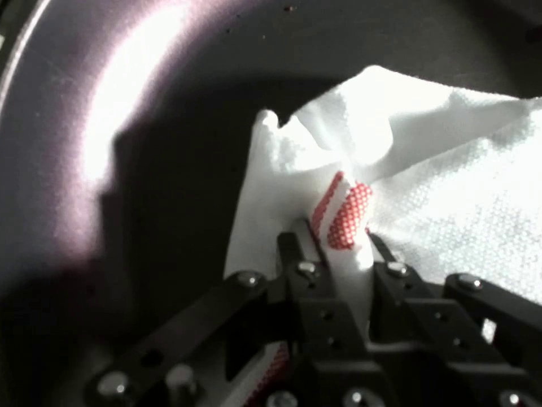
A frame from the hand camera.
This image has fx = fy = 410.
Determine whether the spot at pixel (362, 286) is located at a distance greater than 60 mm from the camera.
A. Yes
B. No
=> A. Yes
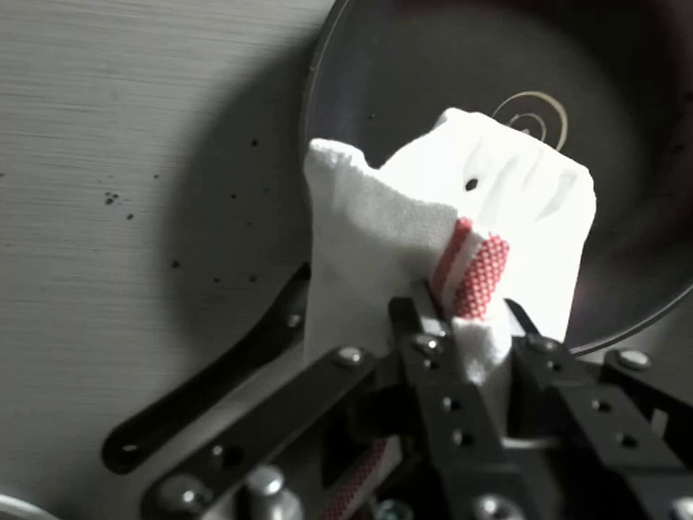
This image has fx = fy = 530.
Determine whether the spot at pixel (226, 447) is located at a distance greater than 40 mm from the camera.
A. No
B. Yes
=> B. Yes
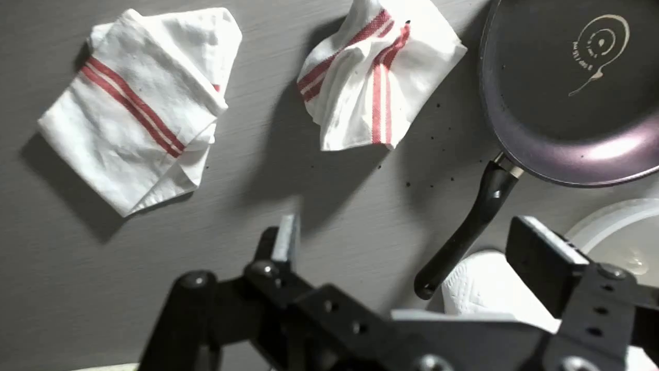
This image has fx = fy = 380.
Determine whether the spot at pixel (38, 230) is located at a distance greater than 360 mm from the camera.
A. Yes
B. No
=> A. Yes
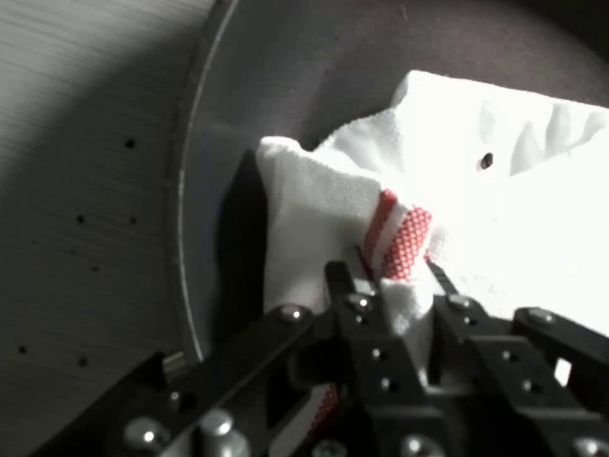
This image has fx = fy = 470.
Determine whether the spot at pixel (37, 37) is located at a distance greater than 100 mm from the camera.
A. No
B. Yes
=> B. Yes
